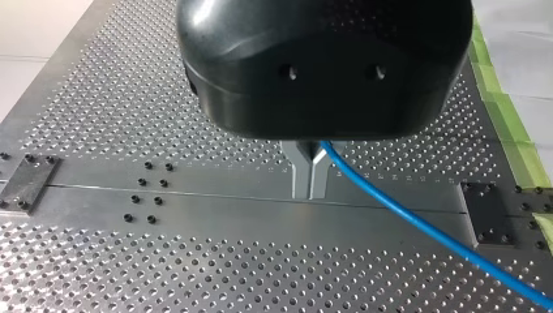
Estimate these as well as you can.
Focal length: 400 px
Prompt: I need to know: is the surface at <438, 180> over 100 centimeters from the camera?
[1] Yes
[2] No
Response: [2] No

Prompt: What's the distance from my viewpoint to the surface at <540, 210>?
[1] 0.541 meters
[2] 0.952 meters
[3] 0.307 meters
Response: [1] 0.541 meters

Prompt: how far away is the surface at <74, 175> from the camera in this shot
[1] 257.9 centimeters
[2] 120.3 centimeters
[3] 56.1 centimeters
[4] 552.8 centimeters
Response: [3] 56.1 centimeters

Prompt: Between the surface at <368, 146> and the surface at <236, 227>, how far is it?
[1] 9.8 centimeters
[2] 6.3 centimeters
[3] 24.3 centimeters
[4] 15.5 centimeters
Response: [3] 24.3 centimeters

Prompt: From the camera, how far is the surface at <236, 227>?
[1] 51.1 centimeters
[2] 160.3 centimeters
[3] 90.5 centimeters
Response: [1] 51.1 centimeters

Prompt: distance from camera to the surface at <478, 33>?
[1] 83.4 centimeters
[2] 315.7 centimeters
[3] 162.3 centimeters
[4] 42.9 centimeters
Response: [1] 83.4 centimeters

